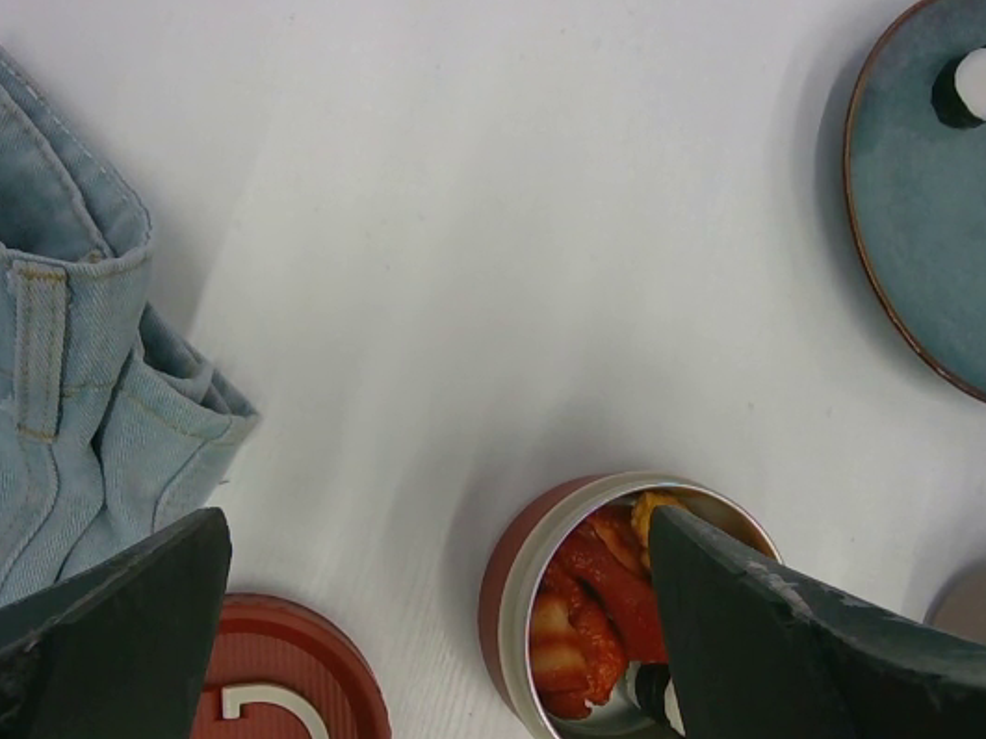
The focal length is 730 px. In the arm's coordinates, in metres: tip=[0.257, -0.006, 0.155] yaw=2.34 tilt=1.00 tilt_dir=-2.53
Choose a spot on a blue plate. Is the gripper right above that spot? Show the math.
Blue plate: pixel (936, 190)
Going straight down, the gripper lands at: (353, 513)
Gap right in the image ≈ 0.289 m
Gap up in the image ≈ 0.157 m
Image right, in the arm's axes = (cos(yaw), sin(yaw)) = (cos(2.34), sin(2.34)) = (-0.696, 0.718)
Image up, in the arm's axes = (-sin(yaw), cos(yaw)) = (-0.718, -0.696)
Move = gap right × image right + gap up × image up = 0.289 × (-0.696, 0.718) + 0.157 × (-0.718, -0.696) = (-0.314, 0.098) m
New position = tip + move = (0.257, -0.006) + (-0.314, 0.098) = (-0.057, 0.092) m
Distance to move = √((-0.314)² + 0.098²) = 0.329 m
Lined up (within 0.02 m)? 0.329 ≥ 0.02, so no
